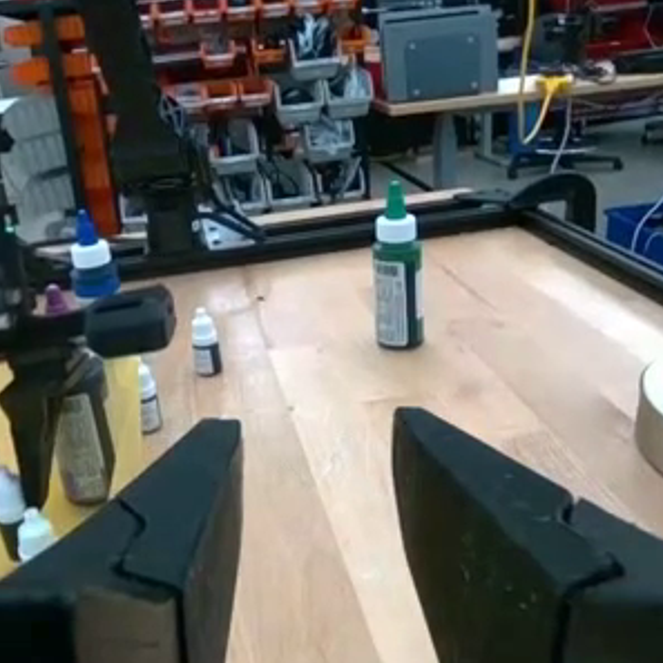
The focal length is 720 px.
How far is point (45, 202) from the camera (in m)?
2.827
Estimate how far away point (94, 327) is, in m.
0.297
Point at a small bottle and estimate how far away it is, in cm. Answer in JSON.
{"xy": [396, 228], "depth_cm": 50.2}
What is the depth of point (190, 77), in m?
2.293
